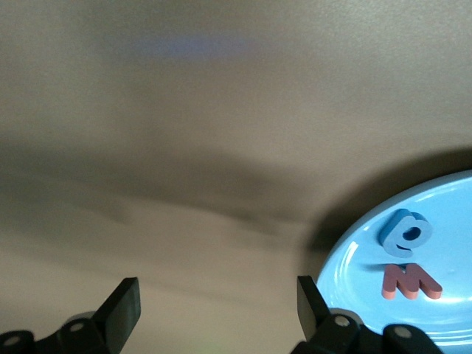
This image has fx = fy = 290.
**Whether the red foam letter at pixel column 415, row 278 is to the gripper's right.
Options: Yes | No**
Yes

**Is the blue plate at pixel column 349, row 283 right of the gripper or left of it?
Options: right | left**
right

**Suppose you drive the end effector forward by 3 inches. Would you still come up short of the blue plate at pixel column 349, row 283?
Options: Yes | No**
No

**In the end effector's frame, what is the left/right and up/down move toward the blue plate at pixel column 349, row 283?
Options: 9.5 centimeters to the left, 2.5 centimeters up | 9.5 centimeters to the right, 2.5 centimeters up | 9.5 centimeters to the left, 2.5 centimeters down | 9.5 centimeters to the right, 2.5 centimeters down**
9.5 centimeters to the right, 2.5 centimeters down

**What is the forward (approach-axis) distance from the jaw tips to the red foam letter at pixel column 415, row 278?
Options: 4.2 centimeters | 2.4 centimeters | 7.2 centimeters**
2.4 centimeters

